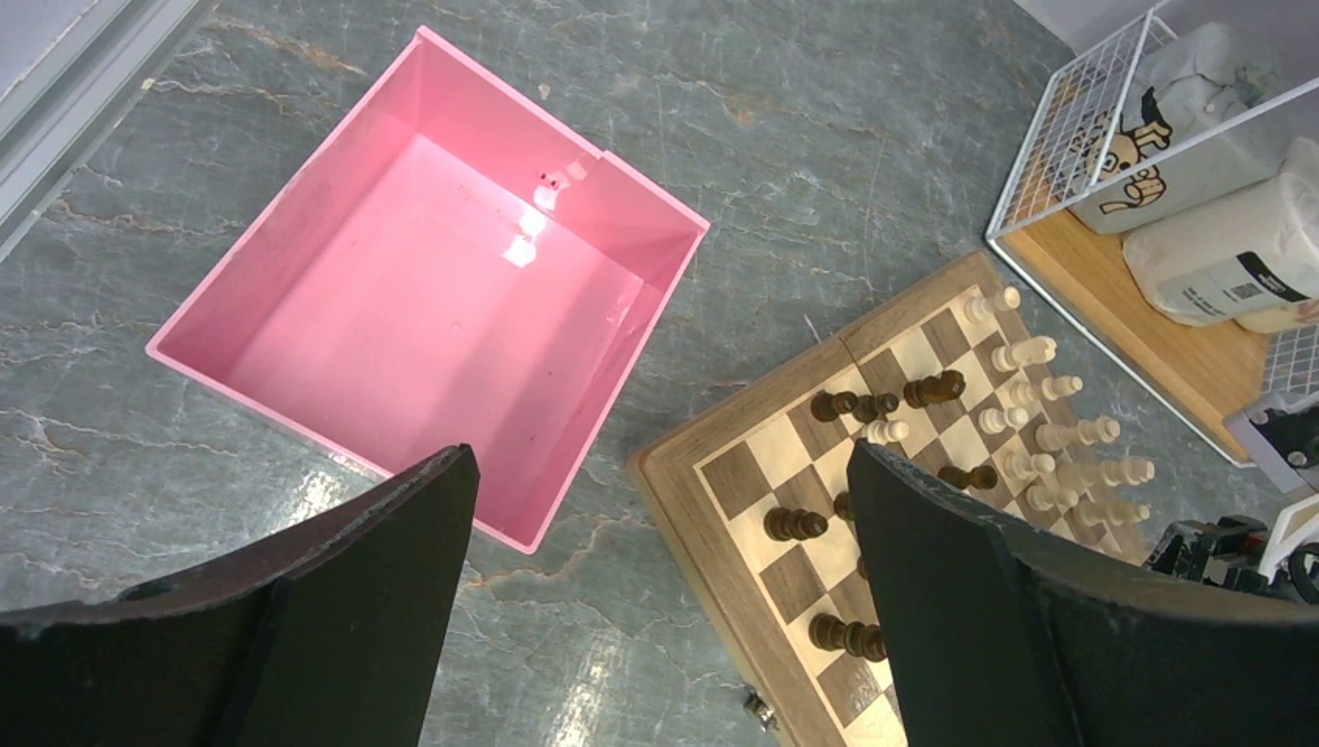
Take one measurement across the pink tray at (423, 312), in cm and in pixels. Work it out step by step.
Physical span ≈ 17.6 cm
Edge pixels: (339, 452), (527, 100)
Apparent span = √((527 − 339)² + (452 − 100)²) = 399 px
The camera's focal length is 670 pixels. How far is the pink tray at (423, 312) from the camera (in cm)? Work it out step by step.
Distance = focal length × physical span / apparent span = 670 × 17.6 / 399 = 29.6 cm
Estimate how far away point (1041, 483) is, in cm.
42.9
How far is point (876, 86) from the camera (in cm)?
48.0
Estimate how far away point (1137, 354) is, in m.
0.512
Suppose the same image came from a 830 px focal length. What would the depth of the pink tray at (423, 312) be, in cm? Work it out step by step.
Distance = focal length × physical span / apparent span = 830 × 17.6 / 399 = 36.6 cm
